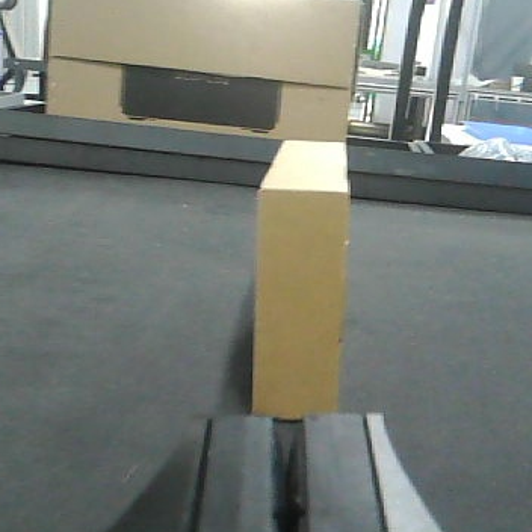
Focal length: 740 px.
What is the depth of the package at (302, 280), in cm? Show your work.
Actual size ~ 5.0 cm
Opposite edges: (256, 279), (346, 282)
Size in the image = sqrt((346 - 256)**2 + (282 - 279)**2) = 90 px
Depth = focal length * actual size / size in the image = 740 * 5.0 / 90 = 41.1 cm
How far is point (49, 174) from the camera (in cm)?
110.7
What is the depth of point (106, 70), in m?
1.115
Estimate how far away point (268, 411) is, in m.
0.443
